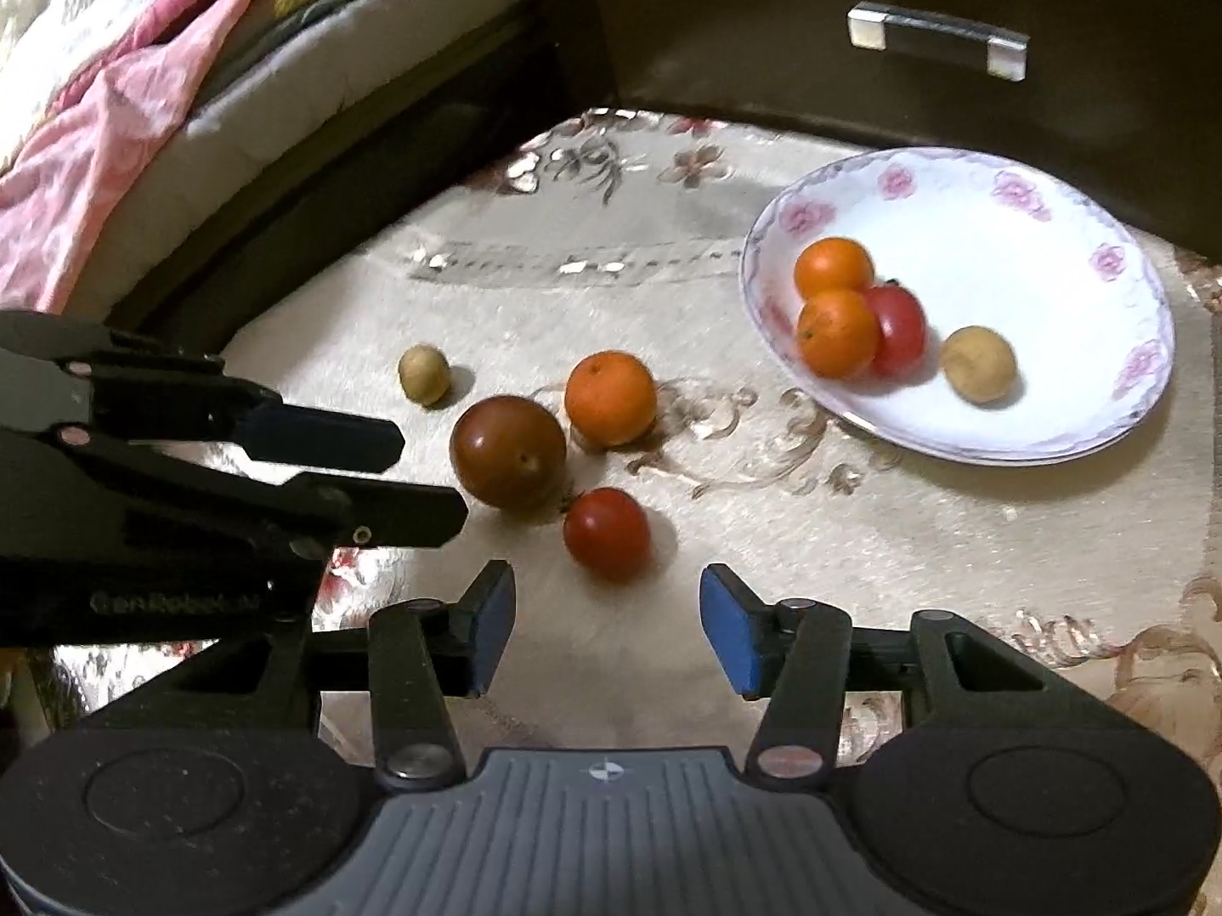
Prompt: If the image were rotated 180 degrees, which side of the red tomato at (x=604, y=524) would the metal handle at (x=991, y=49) be on, right or left?
Response: left

Prompt: Sweeping your gaze up the frame from its lower edge, which would you notice first, the metal handle or the red tomato at (x=604, y=524)?
Response: the red tomato

Prompt: Reading the picture like a line of English text, which of the red tomato at (x=604, y=524) or the metal handle would you reach last?
Response: the metal handle

